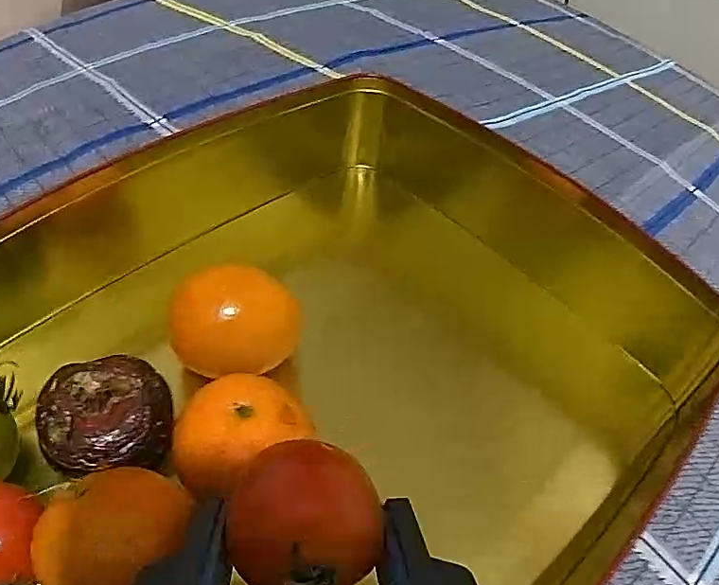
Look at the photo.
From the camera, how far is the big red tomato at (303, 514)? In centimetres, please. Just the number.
9.6
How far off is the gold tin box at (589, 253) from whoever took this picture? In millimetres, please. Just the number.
195
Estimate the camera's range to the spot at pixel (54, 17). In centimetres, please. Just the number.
130.8
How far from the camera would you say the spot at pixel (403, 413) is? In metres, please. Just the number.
0.175
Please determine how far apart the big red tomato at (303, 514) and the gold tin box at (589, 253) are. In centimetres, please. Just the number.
14.5
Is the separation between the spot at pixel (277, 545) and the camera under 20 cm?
yes
